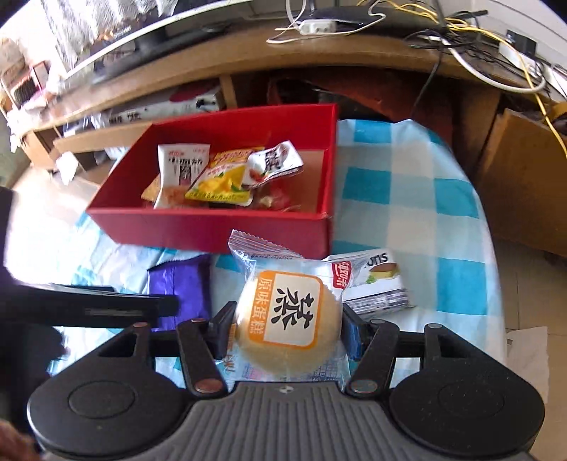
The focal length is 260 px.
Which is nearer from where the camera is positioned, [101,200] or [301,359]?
[301,359]

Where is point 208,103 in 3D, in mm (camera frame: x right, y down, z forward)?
(-131, -238, 385)

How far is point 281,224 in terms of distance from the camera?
0.681ft

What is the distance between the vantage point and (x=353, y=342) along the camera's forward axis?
3.85 inches

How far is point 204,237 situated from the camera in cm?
24.8

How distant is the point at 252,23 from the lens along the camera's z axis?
0.49m

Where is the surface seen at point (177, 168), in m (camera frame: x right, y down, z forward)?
(-0.132, -0.093, 0.291)

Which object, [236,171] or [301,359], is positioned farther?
[236,171]

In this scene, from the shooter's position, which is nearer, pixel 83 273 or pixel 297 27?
pixel 83 273

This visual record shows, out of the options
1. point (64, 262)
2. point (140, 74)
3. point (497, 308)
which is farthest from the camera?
point (140, 74)

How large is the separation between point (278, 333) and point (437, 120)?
486 millimetres

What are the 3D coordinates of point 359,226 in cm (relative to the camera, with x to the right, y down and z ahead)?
(7.6, -2.0, 26.7)

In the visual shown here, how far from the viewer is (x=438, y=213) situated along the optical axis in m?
0.26

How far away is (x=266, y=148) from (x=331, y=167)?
0.17 meters

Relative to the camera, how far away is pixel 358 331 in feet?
0.32

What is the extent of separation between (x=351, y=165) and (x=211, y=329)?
0.928 feet

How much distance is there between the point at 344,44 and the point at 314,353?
0.36m

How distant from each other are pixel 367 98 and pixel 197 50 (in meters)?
0.33

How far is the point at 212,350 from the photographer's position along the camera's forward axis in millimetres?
91

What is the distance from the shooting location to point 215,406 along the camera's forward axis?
0.159 ft

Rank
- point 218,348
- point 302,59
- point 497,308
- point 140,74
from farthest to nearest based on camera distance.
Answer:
point 140,74 → point 302,59 → point 497,308 → point 218,348

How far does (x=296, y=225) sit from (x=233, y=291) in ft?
0.31

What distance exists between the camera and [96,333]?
0.24 meters
